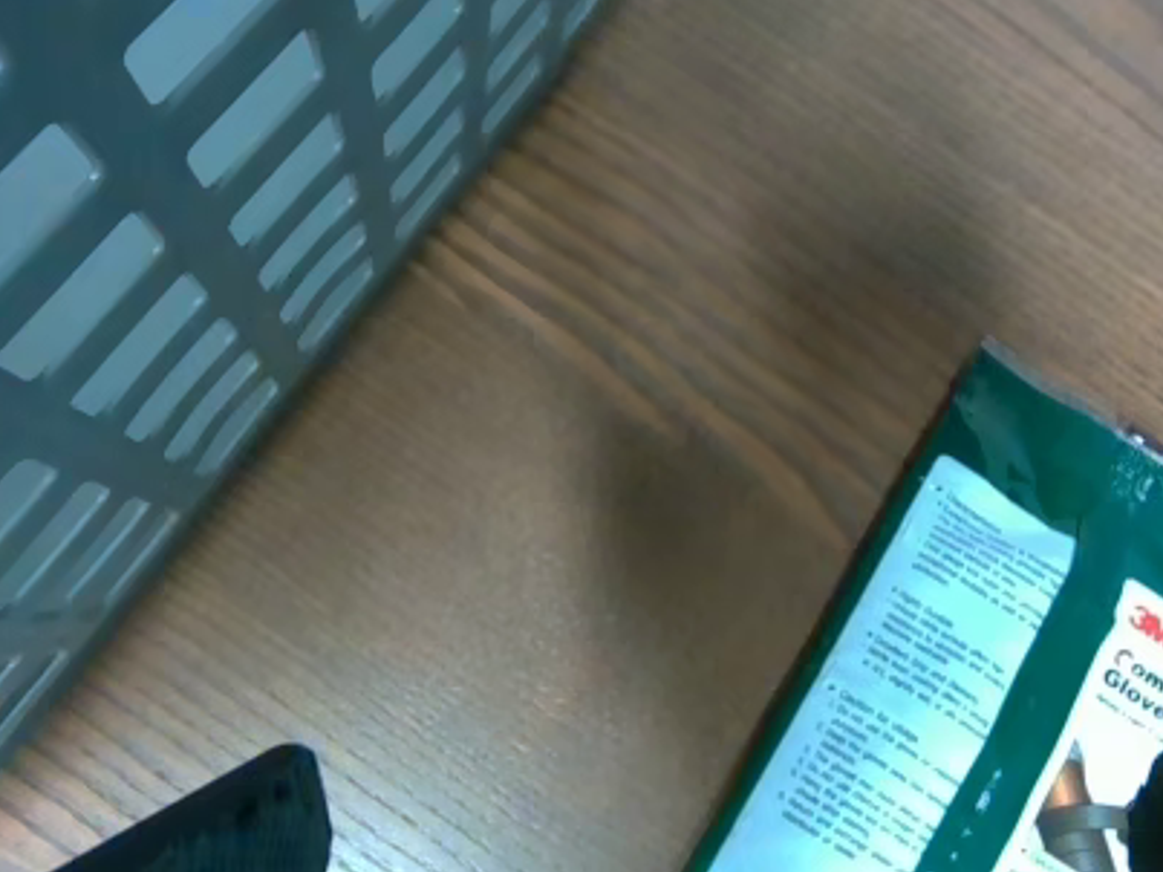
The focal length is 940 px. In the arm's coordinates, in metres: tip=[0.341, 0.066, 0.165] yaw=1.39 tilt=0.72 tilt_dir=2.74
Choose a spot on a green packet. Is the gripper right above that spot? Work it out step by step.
Green packet: at (1074, 613)
Spot straight below the gripper: (597, 740)
Error right in the image ≈ 0.140 m
Error up in the image ≈ 0.037 m
Image right, in the arm's axes = (cos(yaw), sin(yaw)) = (cos(1.39), sin(1.39)) = (0.180, 0.984)
Image up, in the arm's axes = (-sin(yaw), cos(yaw)) = (-0.984, 0.180)
Move = error right × image right + error up × image up = 0.140 × (0.180, 0.984) + 0.037 × (-0.984, 0.180) = (-0.011, 0.144) m
New position = tip + move = (0.341, 0.066) + (-0.011, 0.144) = (0.330, 0.210) m
Distance to move = √((-0.011)² + 0.144²) = 0.144 m
Lined up (within 0.02 m)? 0.144 ≥ 0.02, so no
